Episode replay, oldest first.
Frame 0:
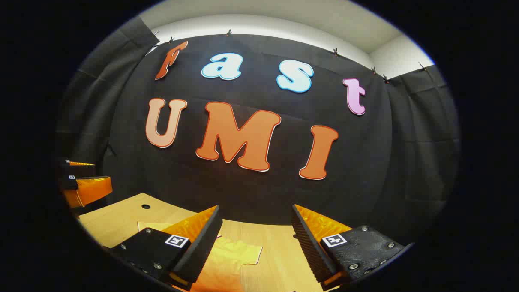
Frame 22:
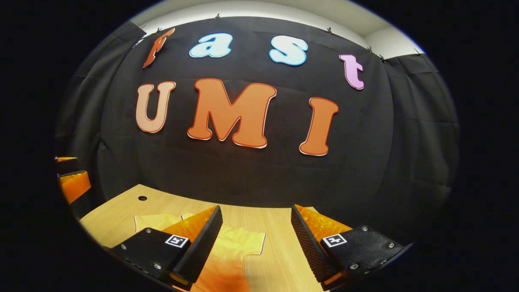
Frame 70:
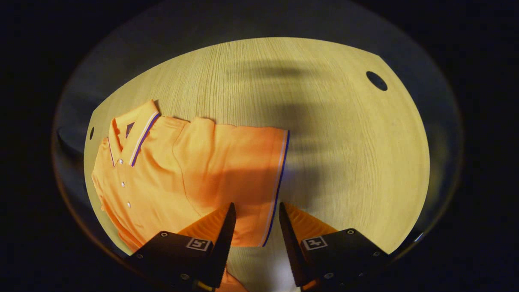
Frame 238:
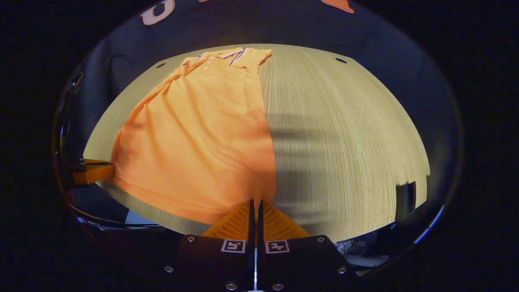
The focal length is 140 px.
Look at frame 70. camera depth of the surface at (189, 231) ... 8 centimetres
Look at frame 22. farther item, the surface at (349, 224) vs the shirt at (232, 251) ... The surface at (349, 224)
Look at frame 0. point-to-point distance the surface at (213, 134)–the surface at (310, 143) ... 46 centimetres
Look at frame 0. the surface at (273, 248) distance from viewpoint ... 43 centimetres
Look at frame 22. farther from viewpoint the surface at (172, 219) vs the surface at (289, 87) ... The surface at (289, 87)
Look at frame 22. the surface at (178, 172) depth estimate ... 59 centimetres
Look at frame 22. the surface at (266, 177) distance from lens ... 62 centimetres
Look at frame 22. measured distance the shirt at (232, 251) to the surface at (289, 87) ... 75 centimetres
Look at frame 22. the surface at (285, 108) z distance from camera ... 57 centimetres
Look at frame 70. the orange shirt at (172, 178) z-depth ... 14 centimetres
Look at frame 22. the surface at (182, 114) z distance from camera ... 54 centimetres
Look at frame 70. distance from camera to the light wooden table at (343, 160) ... 14 centimetres
